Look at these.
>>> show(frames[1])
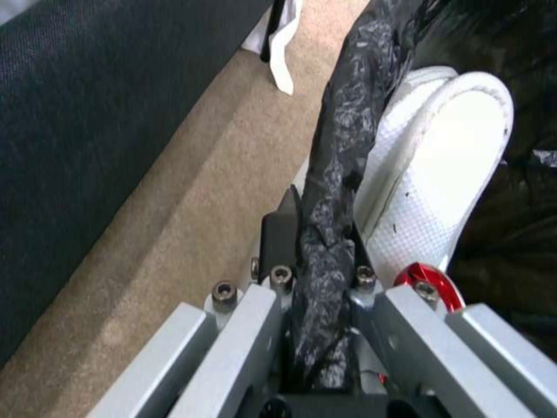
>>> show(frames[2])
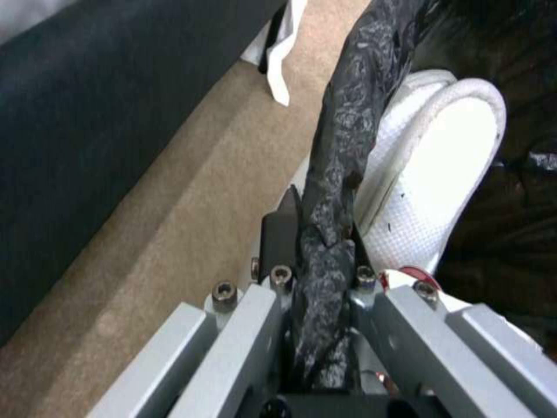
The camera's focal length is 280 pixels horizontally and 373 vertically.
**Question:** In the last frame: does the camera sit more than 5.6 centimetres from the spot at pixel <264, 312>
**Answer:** yes

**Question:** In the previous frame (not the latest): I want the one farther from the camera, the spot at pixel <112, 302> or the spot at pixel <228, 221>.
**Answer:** the spot at pixel <228, 221>

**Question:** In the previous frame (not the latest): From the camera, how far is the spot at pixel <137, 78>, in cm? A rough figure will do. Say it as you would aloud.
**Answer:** nineteen centimetres

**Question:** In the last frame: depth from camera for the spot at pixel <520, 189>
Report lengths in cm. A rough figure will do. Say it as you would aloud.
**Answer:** twenty-one centimetres

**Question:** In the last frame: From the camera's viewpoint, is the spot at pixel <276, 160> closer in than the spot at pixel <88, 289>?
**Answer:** no

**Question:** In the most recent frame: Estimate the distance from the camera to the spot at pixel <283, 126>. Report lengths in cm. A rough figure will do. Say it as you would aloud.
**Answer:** sixty-five centimetres

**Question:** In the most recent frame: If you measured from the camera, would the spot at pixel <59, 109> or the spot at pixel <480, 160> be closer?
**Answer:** the spot at pixel <59, 109>

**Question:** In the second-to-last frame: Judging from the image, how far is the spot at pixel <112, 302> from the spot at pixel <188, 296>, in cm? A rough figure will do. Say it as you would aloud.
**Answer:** ten centimetres

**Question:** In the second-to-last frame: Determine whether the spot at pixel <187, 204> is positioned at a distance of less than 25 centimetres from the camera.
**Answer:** no

